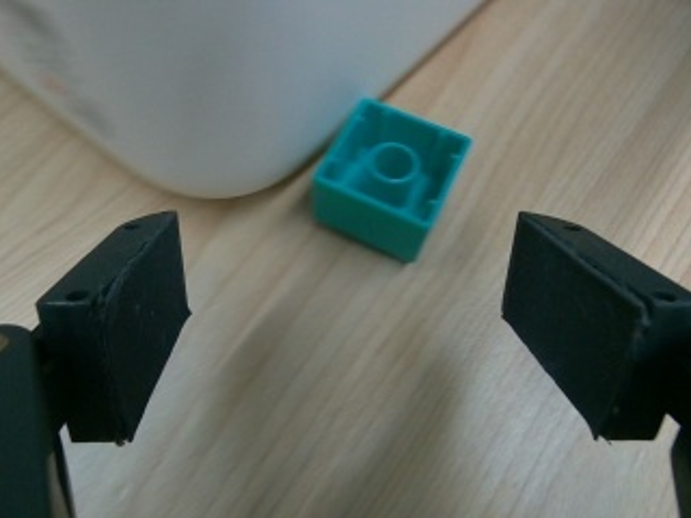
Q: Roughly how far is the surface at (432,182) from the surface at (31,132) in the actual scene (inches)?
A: 5.1 in
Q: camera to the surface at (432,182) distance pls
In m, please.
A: 0.131 m
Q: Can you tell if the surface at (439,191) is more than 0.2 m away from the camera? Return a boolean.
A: false
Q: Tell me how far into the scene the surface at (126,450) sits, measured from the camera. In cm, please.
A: 10.5 cm
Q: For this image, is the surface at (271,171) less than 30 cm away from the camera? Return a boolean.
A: true
